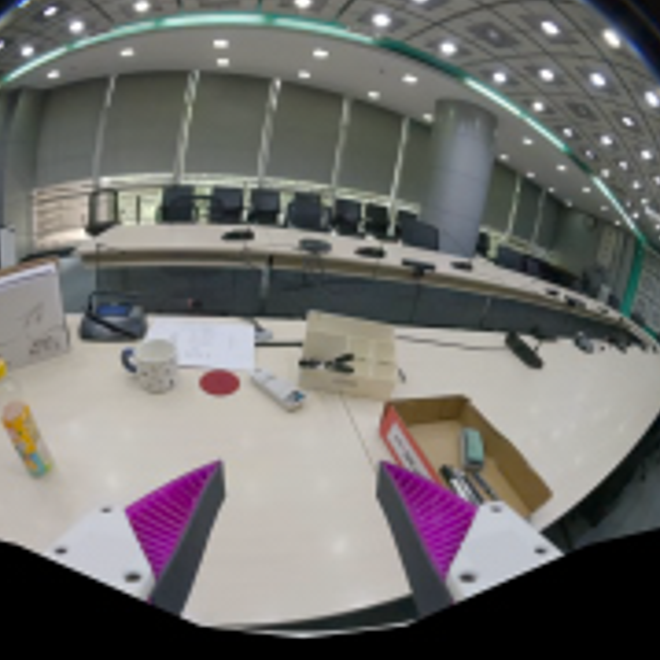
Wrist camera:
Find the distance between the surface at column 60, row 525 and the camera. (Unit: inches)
10.5
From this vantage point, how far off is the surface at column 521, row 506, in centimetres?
47.1
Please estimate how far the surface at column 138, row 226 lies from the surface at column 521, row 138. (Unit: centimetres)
578.6
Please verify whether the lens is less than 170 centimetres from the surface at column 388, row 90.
no
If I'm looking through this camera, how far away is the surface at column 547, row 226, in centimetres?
816.2
